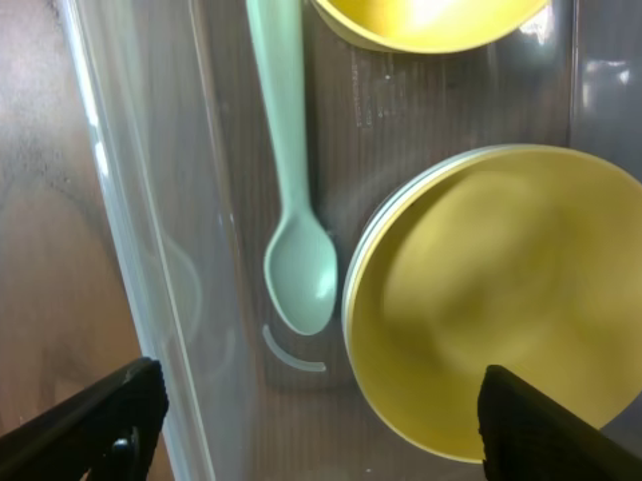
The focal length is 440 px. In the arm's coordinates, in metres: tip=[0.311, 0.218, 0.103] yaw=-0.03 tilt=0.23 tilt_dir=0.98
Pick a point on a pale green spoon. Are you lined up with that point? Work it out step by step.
Pale green spoon: at (300, 261)
Going straight down, the gripper lands at: (287, 262)
Error right in the picture: about 0.006 m
Error up in the picture: about 0.000 m
Picture right, in the arm's axes = (cos(yaw), sin(yaw)) = (cos(-0.03), sin(-0.03)) = (1.000, -0.030)
Picture up, in the arm's axes = (-sin(yaw), cos(yaw)) = (0.030, 1.000)
Move = error right * picture right + error up * picture up = 0.006 * (1.000, -0.030) + 0.000 * (0.030, 1.000) = (0.006, 0.000) m
Goal = tip + move = (0.311, 0.218) + (0.006, 0.000) = (0.317, 0.218) m
Length of the move = sqrt(0.006^2 + 0.000^2) = 0.006 m
Lined up (within 0.02 m)? 0.006 < 0.02, so yes
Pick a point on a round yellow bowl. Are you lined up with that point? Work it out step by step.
Round yellow bowl: at (404, 26)
Going straight down, the gripper lands at: (287, 262)
Error right in the picture: about 0.049 m
Error up in the picture: about 0.101 m
Picture right, in the arm's axes = (cos(yaw), sin(yaw)) = (cos(-0.03), sin(-0.03)) = (1.000, -0.030)
Picture up, in the arm's axes = (-sin(yaw), cos(yaw)) = (0.030, 1.000)
Move = error right * picture right + error up * picture up = 0.049 * (1.000, -0.030) + 0.101 * (0.030, 1.000) = (0.052, 0.100) m
Goal = tip + move = (0.311, 0.218) + (0.052, 0.100) = (0.363, 0.318) m
Length of the move = sqrt(0.052^2 + 0.100^2) = 0.113 m
Lined up (within 0.02 m)? 0.113 >= 0.02, so no
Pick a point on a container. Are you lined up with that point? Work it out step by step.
Container: at (611, 78)
Going straight down, the gripper lands at: (287, 262)
Error right in the picture: about 0.147 m
Error up in the picture: about 0.082 m
Picture right, in the arm's axes = (cos(yaw), sin(yaw)) = (cos(-0.03), sin(-0.03)) = (1.000, -0.030)
Picture up, in the arm's axes = (-sin(yaw), cos(yaw)) = (0.030, 1.000)
Move = error right * picture right + error up * picture up = 0.147 * (1.000, -0.030) + 0.082 * (0.030, 1.000) = (0.149, 0.078) m
Goal = tip + move = (0.311, 0.218) + (0.149, 0.078) = (0.460, 0.296) m
Length of the move = sqrt(0.149^2 + 0.078^2) = 0.168 m
Lined up (within 0.02 m)? 0.168 >= 0.02, so no
